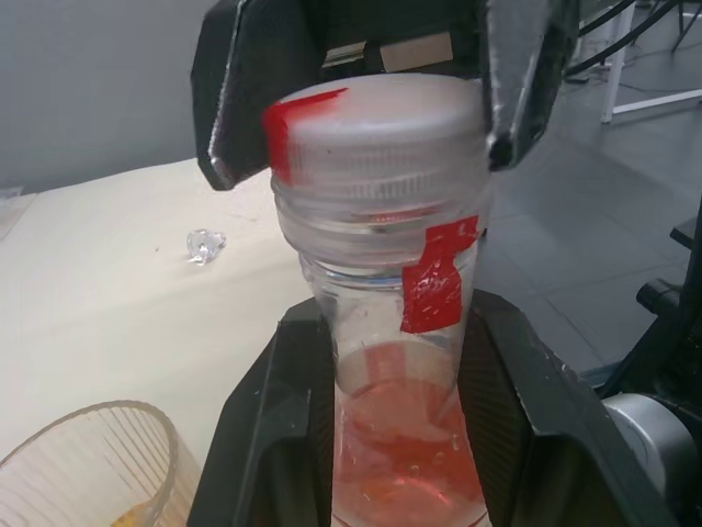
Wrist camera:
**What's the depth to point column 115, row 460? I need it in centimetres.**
17.4 cm from the camera.

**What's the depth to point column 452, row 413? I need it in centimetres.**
8.7 cm from the camera.

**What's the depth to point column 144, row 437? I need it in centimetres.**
17.1 cm from the camera.

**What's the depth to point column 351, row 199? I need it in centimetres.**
5.9 cm from the camera.

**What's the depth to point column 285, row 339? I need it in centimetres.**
7.3 cm from the camera.

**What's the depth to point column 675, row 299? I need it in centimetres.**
52.9 cm from the camera.

